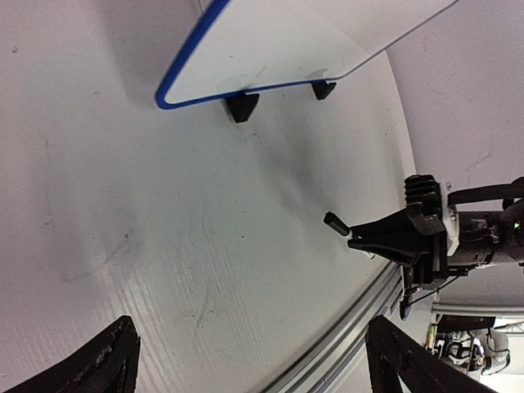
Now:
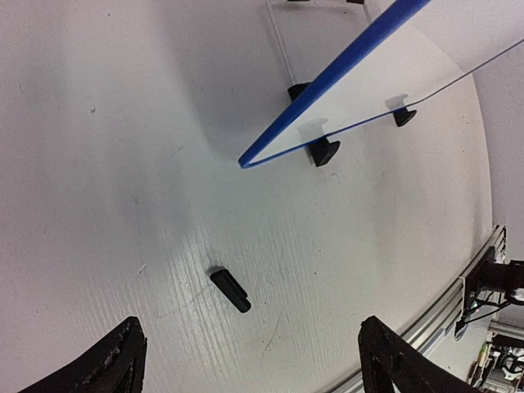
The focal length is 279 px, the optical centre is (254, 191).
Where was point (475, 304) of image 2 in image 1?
[415, 284]
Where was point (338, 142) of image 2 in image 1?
[256, 95]
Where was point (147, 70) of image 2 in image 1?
[74, 19]
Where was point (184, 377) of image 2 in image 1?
hidden
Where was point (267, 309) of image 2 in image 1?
[193, 275]
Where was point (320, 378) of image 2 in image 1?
[265, 362]
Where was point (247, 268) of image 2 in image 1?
[166, 225]
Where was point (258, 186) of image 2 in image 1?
[175, 137]
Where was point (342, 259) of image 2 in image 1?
[271, 224]
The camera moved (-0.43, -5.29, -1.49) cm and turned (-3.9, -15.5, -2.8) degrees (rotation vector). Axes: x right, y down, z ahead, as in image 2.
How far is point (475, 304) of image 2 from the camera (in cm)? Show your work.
In image 1: (415, 284)
Lens distortion: too large to triangulate
Depth ≈ 42.9 cm
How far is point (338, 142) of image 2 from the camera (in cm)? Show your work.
In image 1: (256, 95)
Lens distortion: small
Without the rotation = (256, 95) rotated by (3.9, 15.5, 2.8) degrees = (340, 71)
Disparity in y = 71 - 142 = -71 px
Pixels from centre = 71 - 191 = -120 px
Depth = (focal length · move down - pixels from centre · move ahead) / disparity = (279 · (-5.29) - (-120) · (-1.49)) / (-71) = (-1475.91 - 178.8) / (-71) = -1654.71 / (-71) = 23.3 cm
